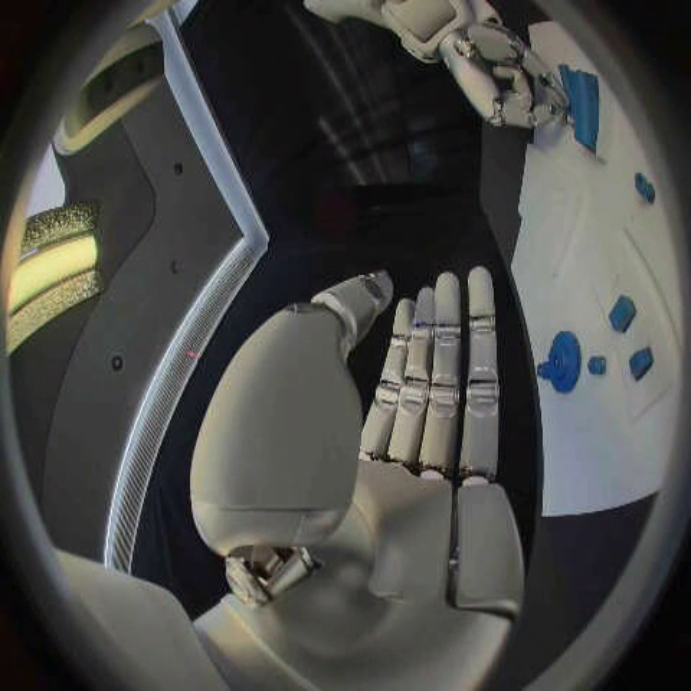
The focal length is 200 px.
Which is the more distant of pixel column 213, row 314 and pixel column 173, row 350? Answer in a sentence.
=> Given pixel column 213, row 314 and pixel column 173, row 350, the farther one from the lens is pixel column 213, row 314.
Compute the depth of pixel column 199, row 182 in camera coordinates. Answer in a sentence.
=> Pixel column 199, row 182 has a depth from the camera of 1.14 meters.
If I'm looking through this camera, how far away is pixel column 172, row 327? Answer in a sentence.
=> In camera coordinates, pixel column 172, row 327 has a depth of 1.09 meters.
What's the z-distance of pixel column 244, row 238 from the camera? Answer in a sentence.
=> From where the picture was taken, pixel column 244, row 238 is about 1.55 meters away.
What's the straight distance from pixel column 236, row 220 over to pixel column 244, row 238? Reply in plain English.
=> Straight-line distance, pixel column 236, row 220 to pixel column 244, row 238: 0.15 meters.
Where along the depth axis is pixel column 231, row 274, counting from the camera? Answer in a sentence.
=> From where the picture was taken, pixel column 231, row 274 is about 1.43 meters away.
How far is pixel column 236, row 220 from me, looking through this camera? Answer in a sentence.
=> From where the picture was taken, pixel column 236, row 220 is about 1.48 meters away.
